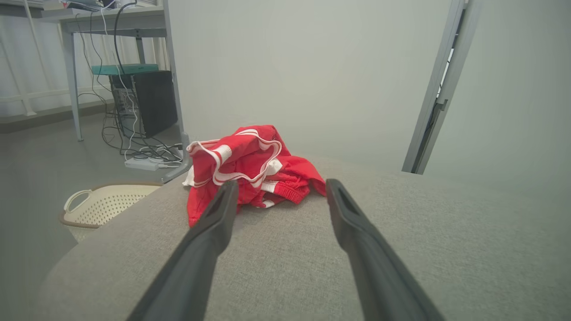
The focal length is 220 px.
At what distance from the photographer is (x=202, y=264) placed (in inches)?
2.68

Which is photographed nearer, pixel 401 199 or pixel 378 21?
pixel 401 199

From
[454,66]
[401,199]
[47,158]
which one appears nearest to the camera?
[401,199]

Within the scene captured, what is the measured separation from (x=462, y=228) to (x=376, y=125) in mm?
489

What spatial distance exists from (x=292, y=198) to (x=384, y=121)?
0.550 m

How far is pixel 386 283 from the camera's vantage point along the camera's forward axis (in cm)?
6.0

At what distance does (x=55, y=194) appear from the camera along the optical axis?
1000mm

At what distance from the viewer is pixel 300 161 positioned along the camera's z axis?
357 millimetres

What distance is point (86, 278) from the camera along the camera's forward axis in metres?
0.228

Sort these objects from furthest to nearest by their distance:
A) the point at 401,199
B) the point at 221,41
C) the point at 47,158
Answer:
the point at 47,158 > the point at 221,41 > the point at 401,199

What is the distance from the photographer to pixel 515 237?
0.285 metres

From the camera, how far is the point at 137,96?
1445 millimetres

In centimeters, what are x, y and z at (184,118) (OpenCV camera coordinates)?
(-46.5, -24.0, 99.9)

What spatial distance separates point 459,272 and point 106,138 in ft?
6.894

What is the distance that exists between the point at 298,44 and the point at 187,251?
0.782 metres

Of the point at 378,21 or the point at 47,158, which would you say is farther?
the point at 47,158

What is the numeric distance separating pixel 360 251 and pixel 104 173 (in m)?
1.548

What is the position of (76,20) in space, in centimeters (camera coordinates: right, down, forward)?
(-103.6, -74.8, 100.9)

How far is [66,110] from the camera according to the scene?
6.234 feet

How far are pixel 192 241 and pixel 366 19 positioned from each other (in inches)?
30.11

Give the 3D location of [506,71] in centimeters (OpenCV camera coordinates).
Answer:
(60.1, -27.0, 55.6)

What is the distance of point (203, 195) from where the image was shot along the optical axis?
0.961ft

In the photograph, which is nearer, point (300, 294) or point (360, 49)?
point (300, 294)
